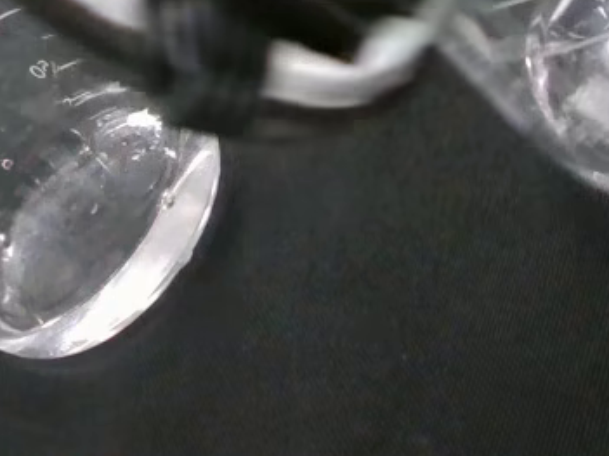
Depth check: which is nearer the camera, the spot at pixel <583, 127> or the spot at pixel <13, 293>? spot at pixel <583, 127>
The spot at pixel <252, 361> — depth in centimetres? 18.1
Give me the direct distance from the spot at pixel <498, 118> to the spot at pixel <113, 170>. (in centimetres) 7.9
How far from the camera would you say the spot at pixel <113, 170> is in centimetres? 21.2
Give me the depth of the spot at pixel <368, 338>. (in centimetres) 16.9
